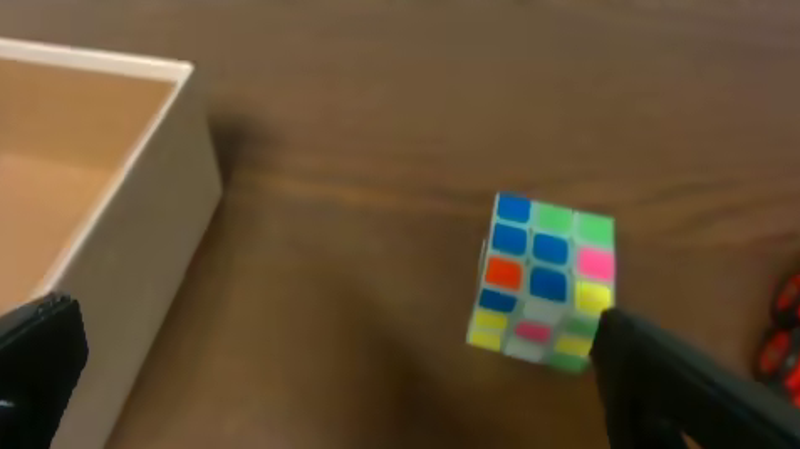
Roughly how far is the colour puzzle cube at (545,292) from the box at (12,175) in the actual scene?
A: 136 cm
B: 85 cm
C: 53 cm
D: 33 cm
D
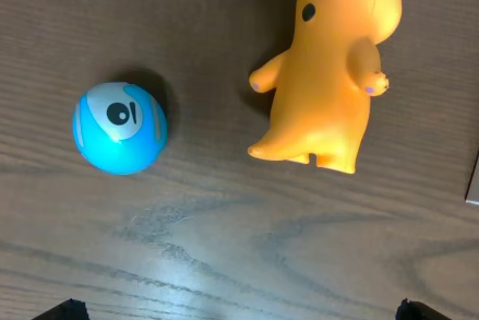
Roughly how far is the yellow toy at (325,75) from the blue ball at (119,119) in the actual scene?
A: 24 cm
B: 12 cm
B
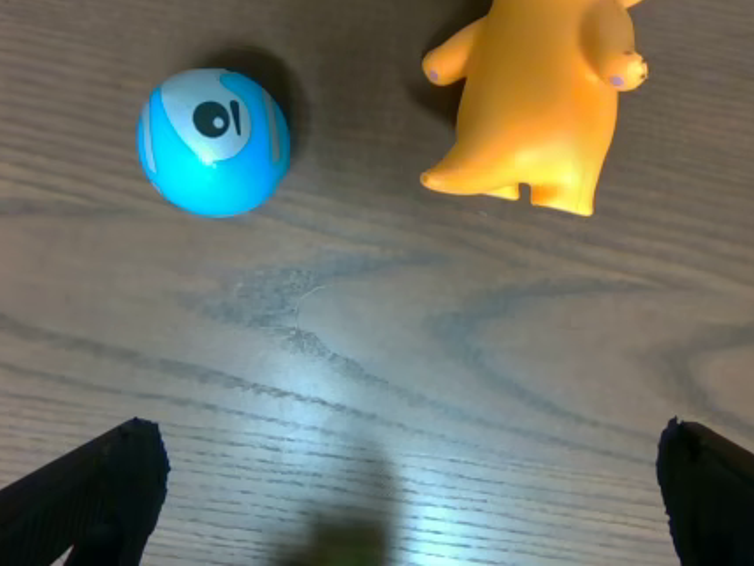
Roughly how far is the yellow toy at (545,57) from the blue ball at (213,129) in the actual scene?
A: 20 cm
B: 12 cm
B
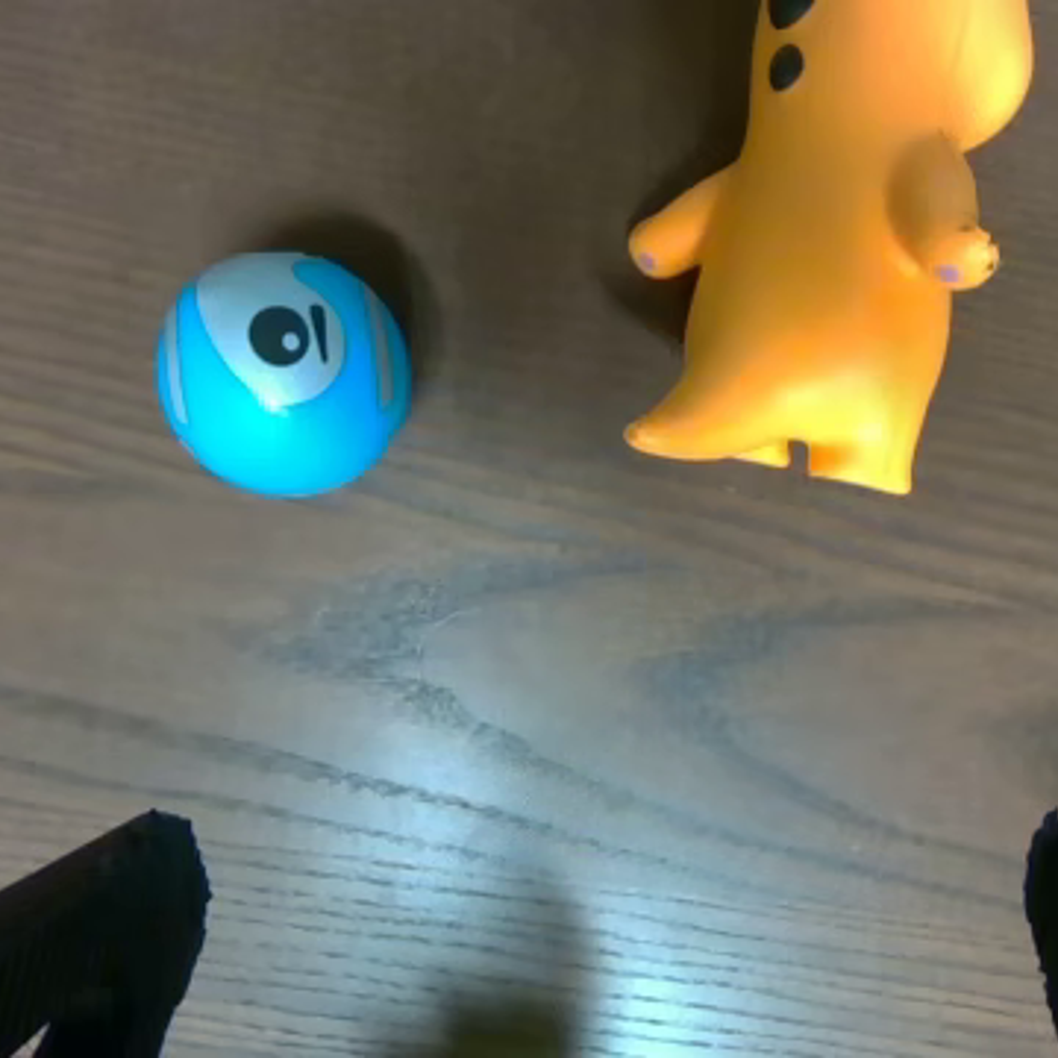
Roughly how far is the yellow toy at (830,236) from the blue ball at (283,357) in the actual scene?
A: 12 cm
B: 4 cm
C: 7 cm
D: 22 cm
A
